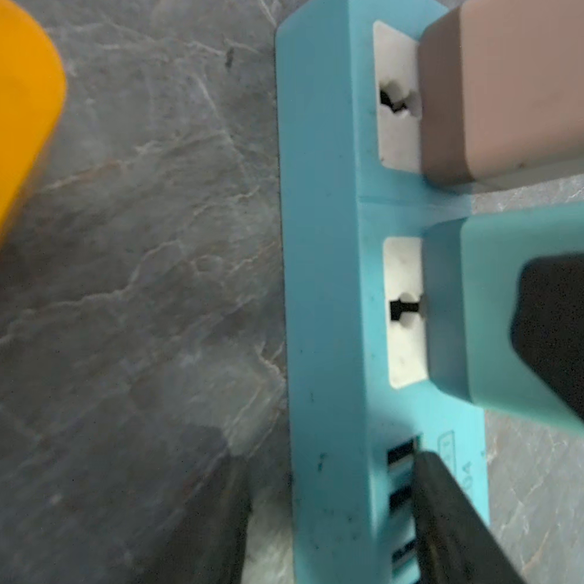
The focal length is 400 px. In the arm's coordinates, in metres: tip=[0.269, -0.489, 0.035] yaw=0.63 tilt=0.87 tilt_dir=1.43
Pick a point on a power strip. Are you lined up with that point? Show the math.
Power strip: at (371, 411)
Going straight down, the gripper lands at: (318, 482)
Offset right in the image ≈ 0.005 m
Offset up in the image ≈ 0.016 m
Image right, in the arm's axes = (cos(yaw), sin(yaw)) = (cos(0.63), sin(0.63)) = (0.808, 0.589)
Image up, in the arm's axes = (-sin(yaw), cos(yaw)) = (-0.589, 0.808)
Move = offset right × image right + offset up × image up = 0.005 × (0.808, 0.589) + 0.016 × (-0.589, 0.808) = (-0.005, 0.016) m
New position = tip + move = (0.269, -0.489) + (-0.005, 0.016) = (0.264, -0.473) m
Length of the move = √((-0.005)² + 0.016²) = 0.017 m
Lined up (within 0.02 m)? 0.017 < 0.02, so yes
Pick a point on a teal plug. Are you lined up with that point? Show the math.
Teal plug: at (481, 250)
Going straight down, the gripper lands at: (318, 482)
Offset right in the image ≈ 0.020 m
Offset up in the image ≈ 0.050 m
Image right, in the arm's axes = (cos(yaw), sin(yaw)) = (cos(0.63), sin(0.63)) = (0.808, 0.589)
Image up, in the arm's axes = (-sin(yaw), cos(yaw)) = (-0.589, 0.808)
Move = offset right × image right + offset up × image up = 0.020 × (0.808, 0.589) + 0.050 × (-0.589, 0.808) = (-0.013, 0.052) m
New position = tip + move = (0.269, -0.489) + (-0.013, 0.052) = (0.256, -0.437) m
Length of the move = √((-0.013)² + 0.052²) = 0.054 m
Lined up (within 0.02 m)? 0.054 ≥ 0.02, so no
